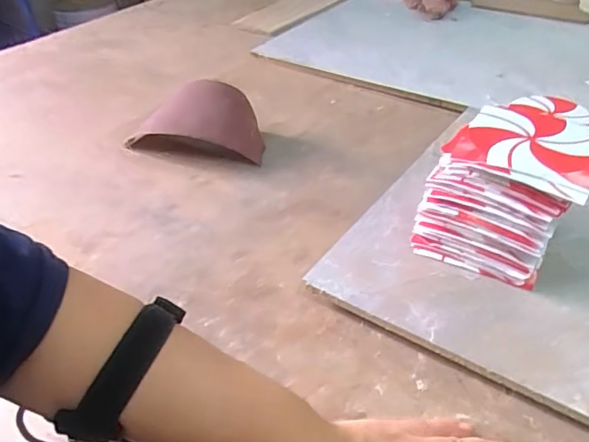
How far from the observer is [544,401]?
353 mm

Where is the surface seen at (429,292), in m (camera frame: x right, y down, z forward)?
(0.113, 0.060, 0.433)

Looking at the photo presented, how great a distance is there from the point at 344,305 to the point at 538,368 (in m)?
0.152

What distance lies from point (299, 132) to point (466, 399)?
1.352 feet

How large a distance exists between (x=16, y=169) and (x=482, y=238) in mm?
524

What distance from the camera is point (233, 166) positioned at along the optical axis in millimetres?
631

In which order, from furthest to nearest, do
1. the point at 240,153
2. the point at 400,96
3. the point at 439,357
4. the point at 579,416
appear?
the point at 400,96 > the point at 240,153 > the point at 439,357 > the point at 579,416

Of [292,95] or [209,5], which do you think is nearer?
[292,95]

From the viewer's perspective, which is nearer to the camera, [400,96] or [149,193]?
[149,193]

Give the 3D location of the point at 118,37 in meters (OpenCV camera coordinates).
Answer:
(-0.335, -0.351, 1.009)

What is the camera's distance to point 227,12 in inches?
42.75

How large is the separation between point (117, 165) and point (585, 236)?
0.518m

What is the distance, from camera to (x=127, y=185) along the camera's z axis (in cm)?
61.1

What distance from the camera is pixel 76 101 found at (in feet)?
2.654

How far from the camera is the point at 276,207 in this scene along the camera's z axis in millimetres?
566

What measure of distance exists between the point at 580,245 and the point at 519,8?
0.710 m

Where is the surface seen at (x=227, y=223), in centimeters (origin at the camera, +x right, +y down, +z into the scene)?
(-6.9, 0.2, 54.9)

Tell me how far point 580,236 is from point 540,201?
0.423 ft

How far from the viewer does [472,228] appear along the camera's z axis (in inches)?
16.72

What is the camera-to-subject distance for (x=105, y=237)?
0.544 meters

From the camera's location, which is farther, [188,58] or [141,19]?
[141,19]

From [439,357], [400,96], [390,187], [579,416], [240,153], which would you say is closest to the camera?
[579,416]

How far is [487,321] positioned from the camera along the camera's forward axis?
0.405m
